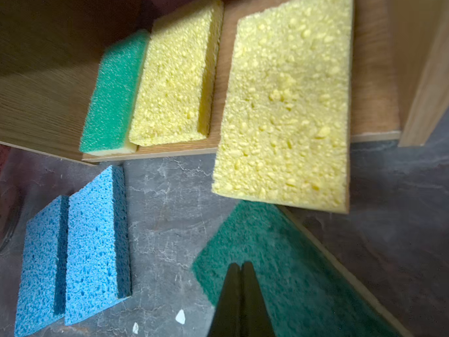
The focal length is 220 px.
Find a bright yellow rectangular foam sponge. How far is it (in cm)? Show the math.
Position in the image: (281, 161)
Opposite edges: (280, 204), (285, 3)
Span in the image = sqrt((285 - 280)^2 + (204 - 3)^2) = 201 px
Real span: about 12.0 cm
Distance from the camera = focal length * real span / span in the image = 220 * 12.0 / 201 = 13.1 cm
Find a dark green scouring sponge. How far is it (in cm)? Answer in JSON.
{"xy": [322, 318], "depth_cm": 10.5}
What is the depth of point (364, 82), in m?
0.122
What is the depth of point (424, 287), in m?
0.104
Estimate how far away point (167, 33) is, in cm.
20.6
